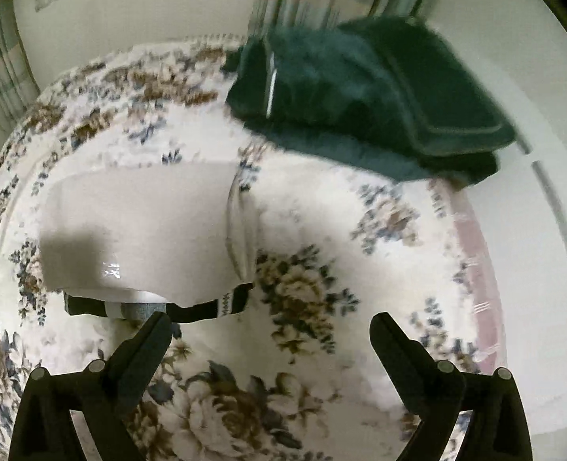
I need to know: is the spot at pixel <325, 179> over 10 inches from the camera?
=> Yes.
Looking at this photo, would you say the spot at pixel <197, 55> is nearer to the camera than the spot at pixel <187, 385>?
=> No.
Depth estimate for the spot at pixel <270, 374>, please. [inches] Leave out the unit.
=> 16
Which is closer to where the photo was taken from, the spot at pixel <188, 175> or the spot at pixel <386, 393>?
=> spot at pixel <188, 175>
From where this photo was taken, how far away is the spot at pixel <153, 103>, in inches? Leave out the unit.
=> 26
